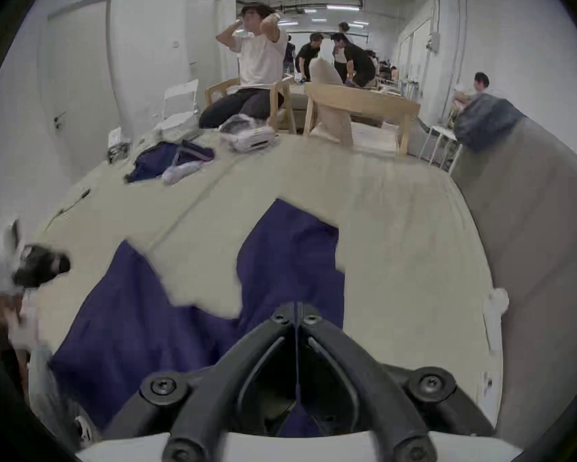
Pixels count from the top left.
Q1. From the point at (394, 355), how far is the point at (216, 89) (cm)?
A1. 165.2 centimeters

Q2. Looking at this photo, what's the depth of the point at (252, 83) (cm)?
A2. 107.0 centimeters

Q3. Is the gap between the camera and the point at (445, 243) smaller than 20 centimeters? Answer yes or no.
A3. No

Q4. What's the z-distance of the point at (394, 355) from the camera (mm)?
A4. 241 millimeters

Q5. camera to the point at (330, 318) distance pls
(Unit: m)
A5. 0.291 meters

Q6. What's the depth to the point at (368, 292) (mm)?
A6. 322 millimeters

